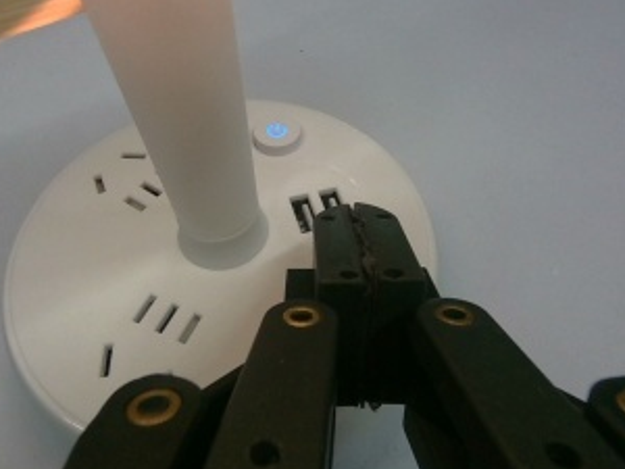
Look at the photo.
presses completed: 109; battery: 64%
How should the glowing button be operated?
Press it gently straight down.

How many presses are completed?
109 presses

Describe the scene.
A black gripper with brass-coloured rings at its joints reaches over a round white base with power sockets and USB ports. A white column rises from the base, and a button on it glows blue. It all sits on a plain, pale bluish-grey surface.

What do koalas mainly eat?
Koalas mainly eat eucalyptus leaves.

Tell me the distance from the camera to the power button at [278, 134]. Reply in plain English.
That's 14.3 centimetres.

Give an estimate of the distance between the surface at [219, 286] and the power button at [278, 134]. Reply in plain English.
Roughly 5.4 centimetres in a straight line.

